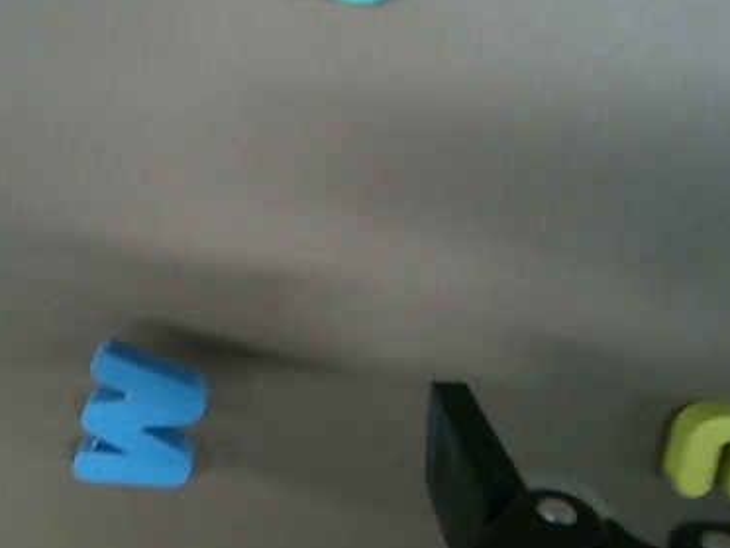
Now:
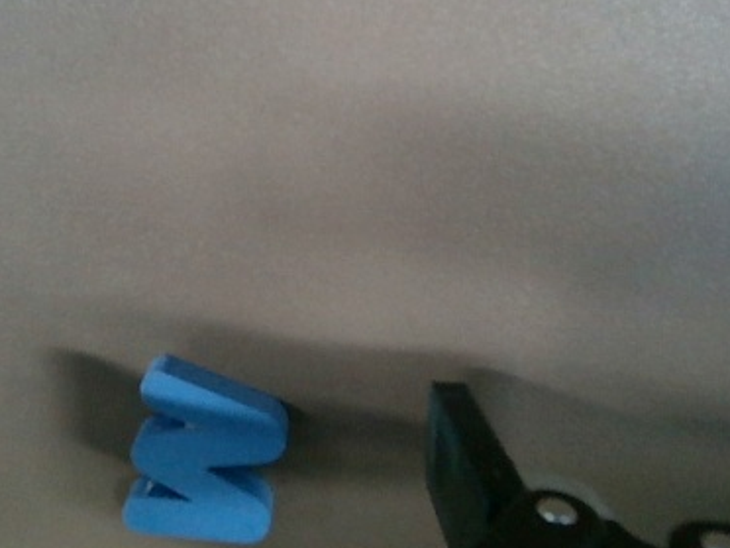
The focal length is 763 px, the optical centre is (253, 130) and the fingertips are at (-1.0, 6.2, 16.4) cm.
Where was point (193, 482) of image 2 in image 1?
[130, 440]
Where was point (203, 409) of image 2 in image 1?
[141, 383]
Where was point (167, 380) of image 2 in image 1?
[113, 360]
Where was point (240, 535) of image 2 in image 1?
[166, 480]
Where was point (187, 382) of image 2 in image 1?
[129, 362]
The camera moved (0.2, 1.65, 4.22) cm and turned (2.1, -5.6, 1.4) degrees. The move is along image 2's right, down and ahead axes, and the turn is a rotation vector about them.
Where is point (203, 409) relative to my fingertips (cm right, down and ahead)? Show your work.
Match in image 1: (141, 383)
Lens distortion: small
With the camera's turn undone = (141, 383) rotated by (-2.1, 5.6, -1.4) degrees = (222, 414)
Shift in x = 222 - 203 = 19 px
Pixels from centre = 222 - 253 = -31 px
Depth = (focal length * move right - pixels from centre * move ahead) / shift = (763 * 0.2 - (-31) * 4.22) / 19 = (152.6 - (-130.82)) / 19 = 283.42 / 19 = 14.9 cm
Right of the camera = (x - centre x) * depth / focal length = (203 - 253) * 14.9 / 763 = -1.0 cm
Down from the camera = (y - centre y) * depth / focal length = (409 - 130) * 14.9 / 763 = 5.4 cm
Offset = (right, down, depth) - fingertips = (-1.0, 5.4, 14.9) - (-1.0, 6.2, 16.4) = (0.0, -0.8, -1.5) cm
Between the fingers? yes
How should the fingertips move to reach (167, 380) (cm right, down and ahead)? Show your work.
Match in image 1: (113, 360)
Lens distortion: small
With the camera's turn undone = (113, 360) rotated by (-2.1, 5.6, -1.4) degrees = (194, 390)
Shift in x = 194 - 167 = 27 px
Pixels from centre = 194 - 253 = -59 px
Depth = (focal length * move right - pixels from centre * move ahead) / shift = (763 * 0.2 - (-59) * 4.22) / 27 = (152.6 - (-248.98)) / 27 = 401.58 / 27 = 14.9 cm
Right of the camera = (x - centre x) * depth / focal length = (167 - 253) * 14.9 / 763 = -1.7 cm
Down from the camera = (y - centre y) * depth / focal length = (380 - 130) * 14.9 / 763 = 4.9 cm
Offset = (right, down, depth) - fingertips = (-1.7, 4.9, 14.9) - (-1.0, 6.2, 16.4) = (-0.7, -1.3, -1.5) cm
Between the fingers? maybe
